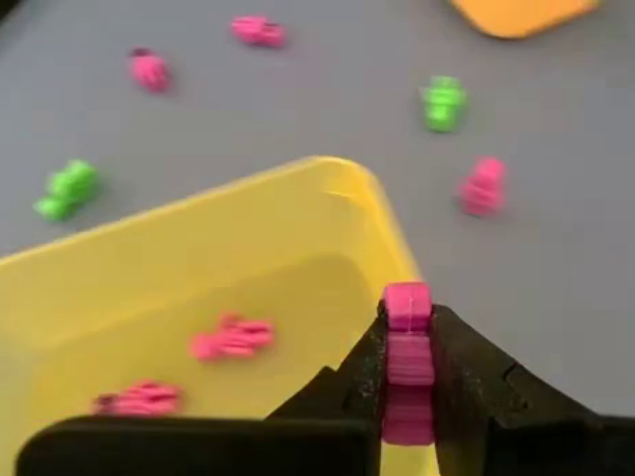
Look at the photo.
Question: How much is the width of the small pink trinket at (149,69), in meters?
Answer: 0.021m.

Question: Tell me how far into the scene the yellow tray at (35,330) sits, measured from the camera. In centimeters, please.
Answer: 19.5cm.

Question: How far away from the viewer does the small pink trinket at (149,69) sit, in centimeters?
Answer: 27.4cm.

